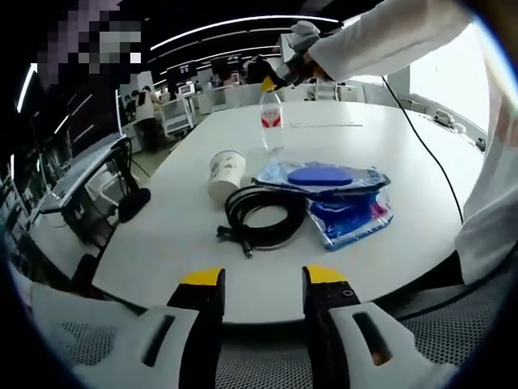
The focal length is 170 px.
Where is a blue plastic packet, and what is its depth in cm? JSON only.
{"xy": [344, 220], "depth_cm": 22.0}
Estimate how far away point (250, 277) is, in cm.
18.3
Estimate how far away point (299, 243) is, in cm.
21.3
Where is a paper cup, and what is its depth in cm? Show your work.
Location: (227, 164)
Edges: (210, 175), (241, 178)
Apparent span = sqrt((241 - 210)^2 + (178 - 175)^2) = 31 px
True span ≈ 5.1 cm
Distance from the camera = focal length * true span / apparent span = 170 * 5.1 / 31 = 28.0 cm
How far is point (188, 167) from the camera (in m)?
0.43
